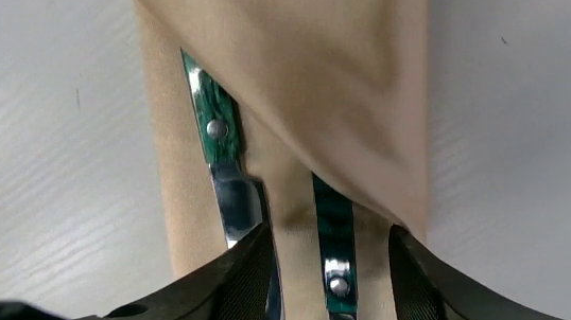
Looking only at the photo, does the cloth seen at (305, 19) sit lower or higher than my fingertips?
higher

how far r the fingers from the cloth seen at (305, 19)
72 millimetres

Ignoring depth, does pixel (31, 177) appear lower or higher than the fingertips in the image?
higher

